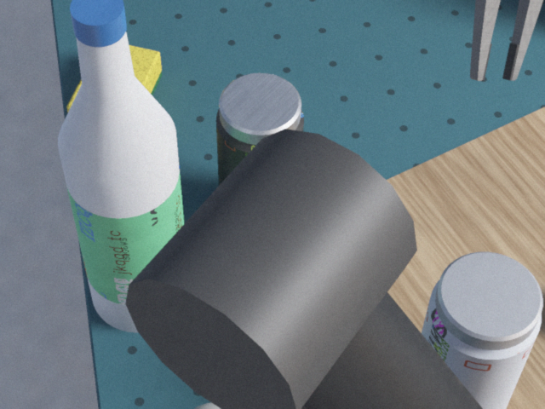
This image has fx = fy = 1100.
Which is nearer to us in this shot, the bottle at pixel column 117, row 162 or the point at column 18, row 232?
the bottle at pixel column 117, row 162
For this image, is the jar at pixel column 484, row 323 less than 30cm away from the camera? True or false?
false
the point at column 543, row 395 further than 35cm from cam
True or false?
true
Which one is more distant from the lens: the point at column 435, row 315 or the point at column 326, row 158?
the point at column 435, row 315
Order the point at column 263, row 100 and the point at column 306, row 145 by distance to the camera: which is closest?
the point at column 306, row 145
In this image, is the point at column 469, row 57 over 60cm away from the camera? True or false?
true
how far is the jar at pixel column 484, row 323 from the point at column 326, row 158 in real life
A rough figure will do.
32cm
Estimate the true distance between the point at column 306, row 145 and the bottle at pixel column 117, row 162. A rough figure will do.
31cm
